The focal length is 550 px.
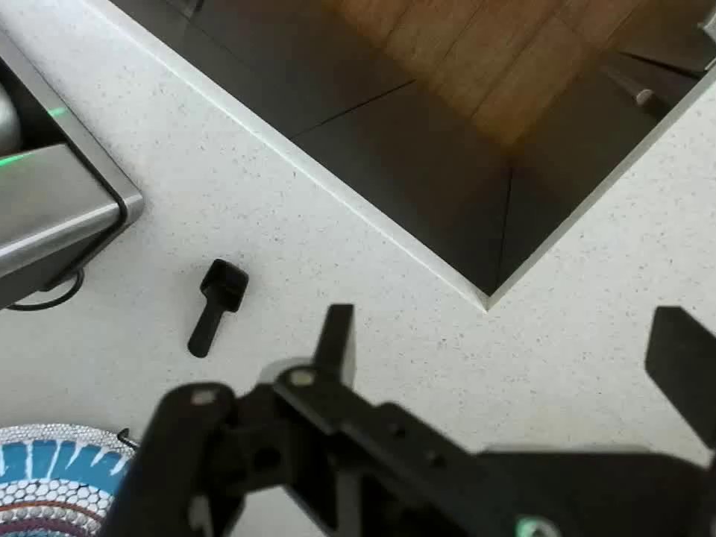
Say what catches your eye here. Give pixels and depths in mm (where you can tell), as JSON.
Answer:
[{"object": "black cord", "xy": [57, 301]}, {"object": "black scoop", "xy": [218, 299], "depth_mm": 512}]

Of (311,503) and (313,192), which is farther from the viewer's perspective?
(313,192)

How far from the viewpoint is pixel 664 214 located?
1.318 ft

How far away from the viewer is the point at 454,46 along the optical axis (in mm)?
1221

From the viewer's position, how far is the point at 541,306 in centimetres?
45.9

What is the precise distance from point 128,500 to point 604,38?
1296 mm

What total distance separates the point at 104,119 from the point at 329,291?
0.798ft

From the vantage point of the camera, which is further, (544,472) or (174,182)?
(174,182)

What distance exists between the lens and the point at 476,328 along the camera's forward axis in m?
0.482

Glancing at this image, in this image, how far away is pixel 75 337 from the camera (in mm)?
621

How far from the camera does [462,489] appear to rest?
0.077 metres

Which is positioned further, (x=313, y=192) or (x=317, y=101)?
(x=317, y=101)

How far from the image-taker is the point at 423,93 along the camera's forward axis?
1.184 meters

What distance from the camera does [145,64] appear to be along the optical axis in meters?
0.455

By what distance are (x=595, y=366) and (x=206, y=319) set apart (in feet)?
1.172

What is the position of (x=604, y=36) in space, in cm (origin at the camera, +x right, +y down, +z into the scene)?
(52.3, -49.4, 112.9)

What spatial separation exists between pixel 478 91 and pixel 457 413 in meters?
0.919

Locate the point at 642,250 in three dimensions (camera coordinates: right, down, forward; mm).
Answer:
(225, -15, 417)
